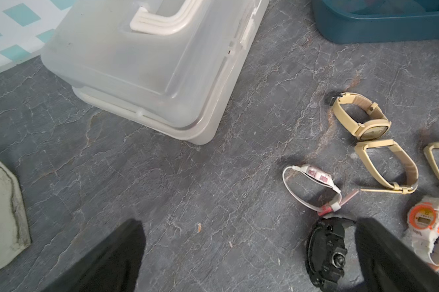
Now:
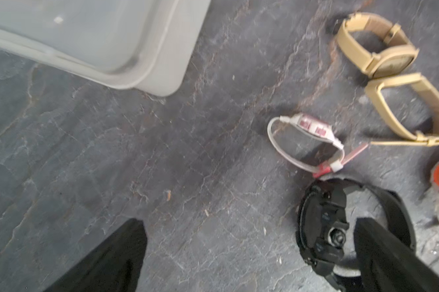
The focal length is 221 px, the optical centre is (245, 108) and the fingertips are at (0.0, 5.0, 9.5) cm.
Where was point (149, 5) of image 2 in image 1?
[210, 85]
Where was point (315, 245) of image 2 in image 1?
[322, 267]
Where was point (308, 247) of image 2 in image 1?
[316, 271]
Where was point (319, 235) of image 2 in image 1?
[325, 259]
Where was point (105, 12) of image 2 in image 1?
[190, 92]
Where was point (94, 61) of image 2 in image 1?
[174, 121]
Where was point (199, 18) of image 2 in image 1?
[231, 88]
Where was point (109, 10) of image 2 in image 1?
[192, 91]
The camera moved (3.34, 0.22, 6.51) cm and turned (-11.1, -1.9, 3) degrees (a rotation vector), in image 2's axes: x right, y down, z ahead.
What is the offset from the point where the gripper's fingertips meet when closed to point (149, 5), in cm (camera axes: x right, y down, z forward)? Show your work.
Match in image 1: (210, 85)
Lens distortion: small
Corrected for the turn = (210, 85) rotated by (11.1, 1.9, -3) degrees = (214, 42)
Disparity in x = 214 - 149 = 65 px
Pixels from centre = 214 - 245 = -31 px
Depth = (focal length * move right - pixels from centre * move ahead) / disparity = (221 * 3.34 - (-31) * 6.51) / 65 = (738.14 - (-201.81)) / 65 = 939.95 / 65 = 14.5 cm
Right of the camera ~ -6.3 cm
Down from the camera ~ -6.3 cm
From the fingertips = (right, down, depth) - fingertips = (-6.3, -6.3, 14.5) - (0.0, 5.0, 9.5) = (-6.3, -11.3, 5.0) cm
Between the fingers? no
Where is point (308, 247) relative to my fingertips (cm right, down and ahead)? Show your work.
Match in image 1: (316, 271)
Lens distortion: small
Corrected for the turn = (316, 271) rotated by (11.1, 1.9, -3) degrees = (323, 210)
Disparity in y = 210 - 247 = -37 px
Pixels from centre = 210 - 108 = 102 px
Depth = (focal length * move down - pixels from centre * move ahead) / disparity = (221 * 0.22 - 102 * 6.51) / (-37) = (48.62 - 664.02) / (-37) = -615.4 / (-37) = 16.6 cm
Right of the camera ~ 4.7 cm
Down from the camera ~ 9.8 cm
From the fingertips = (right, down, depth) - fingertips = (4.7, 9.8, 16.6) - (0.0, 5.0, 9.5) = (4.7, 4.8, 7.1) cm
Between the fingers? no
